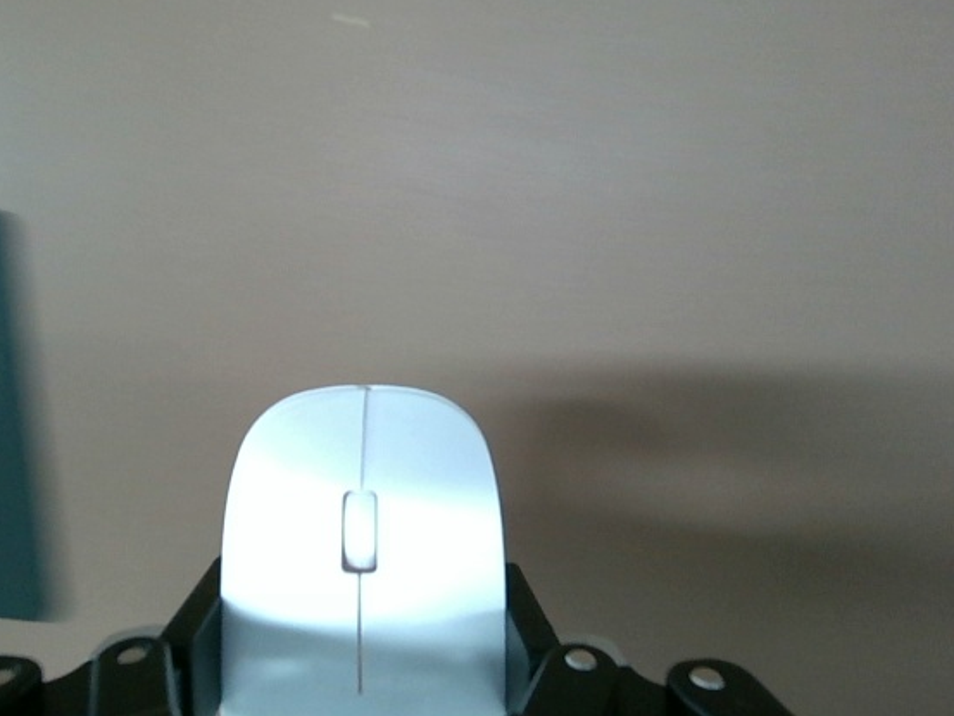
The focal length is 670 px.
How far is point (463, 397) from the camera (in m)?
0.27
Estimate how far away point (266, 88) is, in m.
0.27
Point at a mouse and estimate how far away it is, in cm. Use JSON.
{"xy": [363, 589], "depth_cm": 12.7}
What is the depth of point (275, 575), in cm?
12.8
